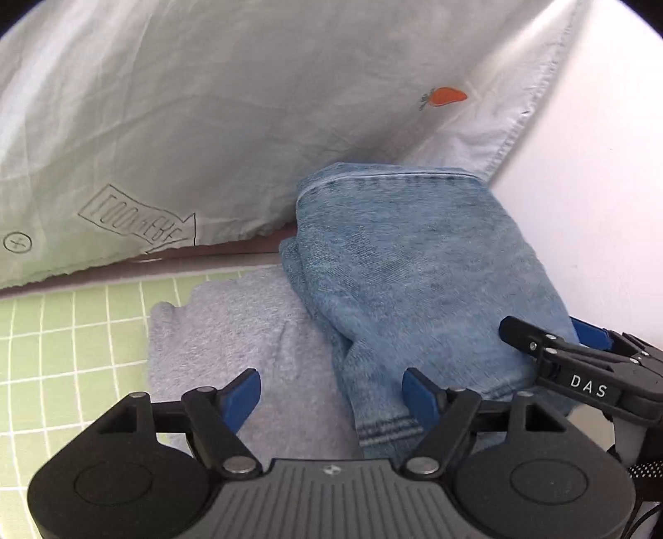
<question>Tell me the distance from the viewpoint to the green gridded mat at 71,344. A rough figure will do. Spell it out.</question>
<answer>twenty centimetres</answer>
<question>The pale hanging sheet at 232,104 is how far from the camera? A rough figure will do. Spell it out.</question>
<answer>eighteen centimetres</answer>
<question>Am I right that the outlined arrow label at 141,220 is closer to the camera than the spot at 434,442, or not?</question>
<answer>no</answer>
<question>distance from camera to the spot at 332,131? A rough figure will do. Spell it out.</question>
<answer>twenty-five centimetres</answer>
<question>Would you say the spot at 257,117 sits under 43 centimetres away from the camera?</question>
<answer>yes</answer>
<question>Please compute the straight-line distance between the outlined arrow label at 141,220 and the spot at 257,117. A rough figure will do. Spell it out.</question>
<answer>thirteen centimetres</answer>
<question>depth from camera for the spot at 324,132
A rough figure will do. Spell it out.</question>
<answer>twenty-four centimetres</answer>
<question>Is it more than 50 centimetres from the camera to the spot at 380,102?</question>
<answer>no</answer>
